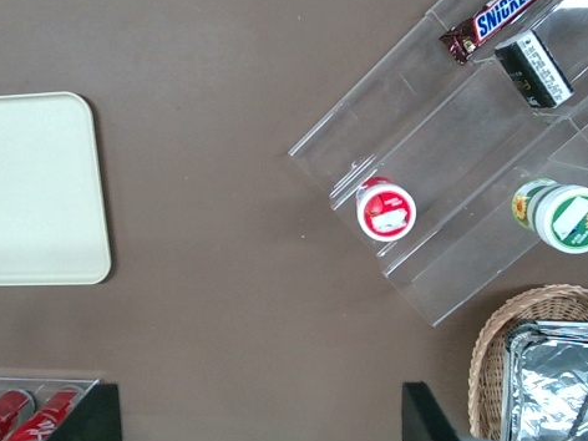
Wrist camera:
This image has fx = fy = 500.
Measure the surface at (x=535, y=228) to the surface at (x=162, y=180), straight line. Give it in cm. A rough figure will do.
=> 43 cm
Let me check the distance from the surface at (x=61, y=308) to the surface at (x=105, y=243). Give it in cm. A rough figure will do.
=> 12 cm
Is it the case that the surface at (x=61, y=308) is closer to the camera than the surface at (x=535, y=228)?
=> no
